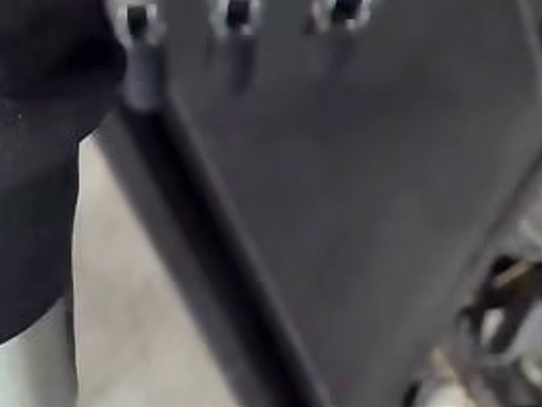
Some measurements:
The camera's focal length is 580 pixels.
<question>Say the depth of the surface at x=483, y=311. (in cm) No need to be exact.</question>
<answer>88</answer>
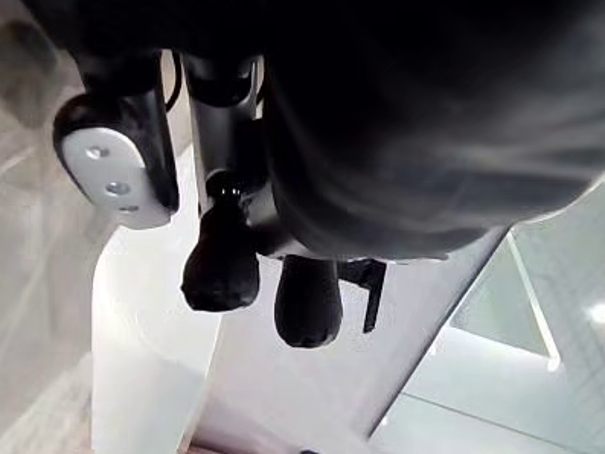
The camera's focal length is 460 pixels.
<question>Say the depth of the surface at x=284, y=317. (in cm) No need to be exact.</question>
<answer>12</answer>
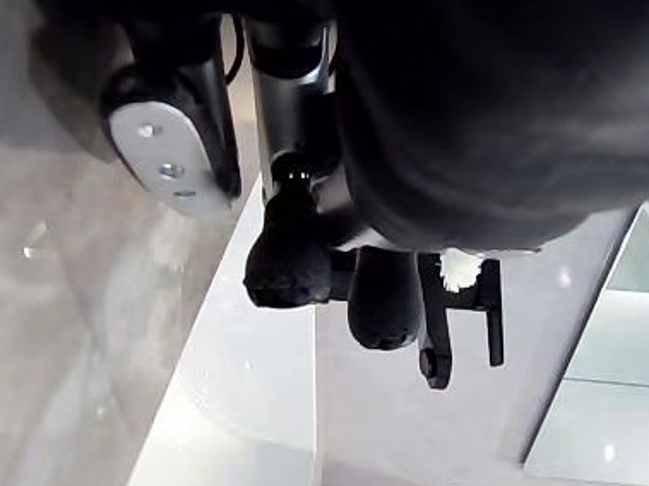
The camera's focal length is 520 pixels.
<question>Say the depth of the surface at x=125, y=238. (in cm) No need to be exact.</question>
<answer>12</answer>
